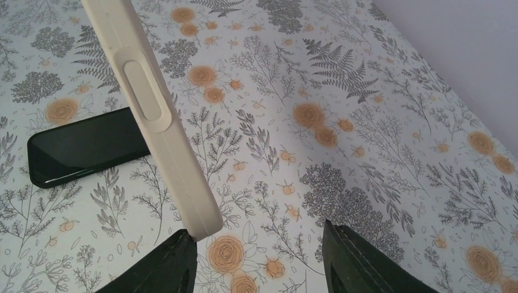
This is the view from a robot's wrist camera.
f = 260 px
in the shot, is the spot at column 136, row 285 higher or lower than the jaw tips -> lower
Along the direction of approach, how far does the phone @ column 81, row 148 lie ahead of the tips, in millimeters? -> 210 mm
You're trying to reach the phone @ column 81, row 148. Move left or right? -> left
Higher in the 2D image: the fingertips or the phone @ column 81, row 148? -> the phone @ column 81, row 148
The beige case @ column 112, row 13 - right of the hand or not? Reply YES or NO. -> NO
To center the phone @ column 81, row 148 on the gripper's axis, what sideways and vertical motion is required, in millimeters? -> 226 mm left, then 64 mm down
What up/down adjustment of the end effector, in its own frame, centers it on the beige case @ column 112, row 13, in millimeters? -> 75 mm up
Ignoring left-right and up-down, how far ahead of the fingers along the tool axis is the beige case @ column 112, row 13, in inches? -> 0.5 in
